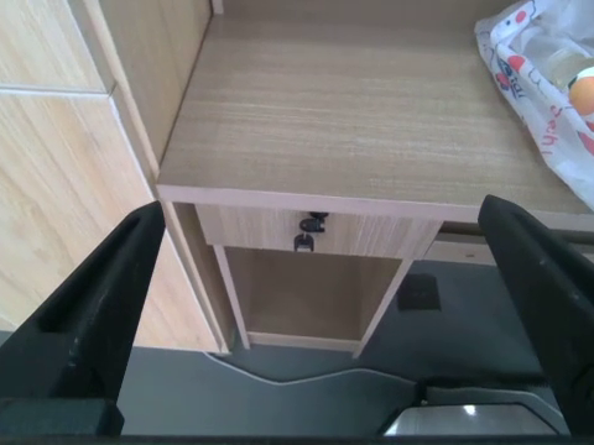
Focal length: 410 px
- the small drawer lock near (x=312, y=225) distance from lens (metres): 0.454
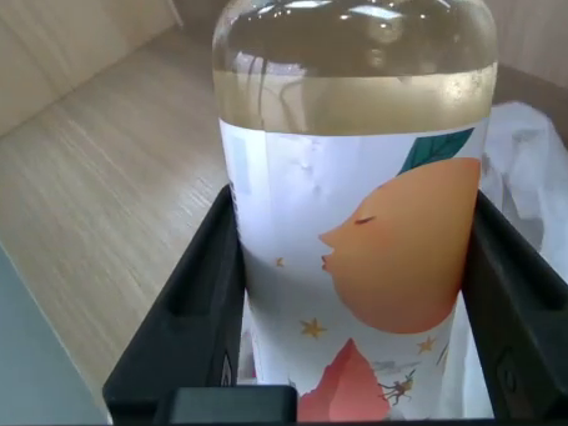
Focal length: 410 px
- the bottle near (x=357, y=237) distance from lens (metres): 0.083
